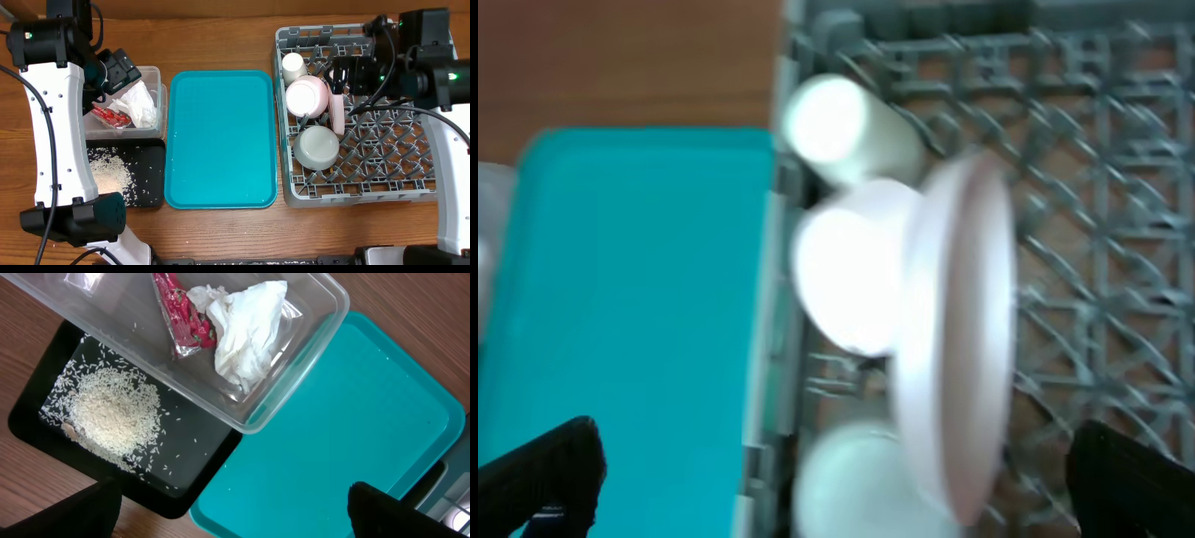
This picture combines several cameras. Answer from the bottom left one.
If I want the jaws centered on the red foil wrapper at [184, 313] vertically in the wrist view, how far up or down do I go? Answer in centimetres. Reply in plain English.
A correction of 4.5 cm up.
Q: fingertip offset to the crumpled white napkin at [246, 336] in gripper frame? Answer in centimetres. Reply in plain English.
1.3 cm to the right, 1.9 cm up and 23.9 cm forward, gripper frame.
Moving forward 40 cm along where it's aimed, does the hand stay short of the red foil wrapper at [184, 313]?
no
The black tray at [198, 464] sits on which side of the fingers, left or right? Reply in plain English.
It's left for the black tray at [198, 464].
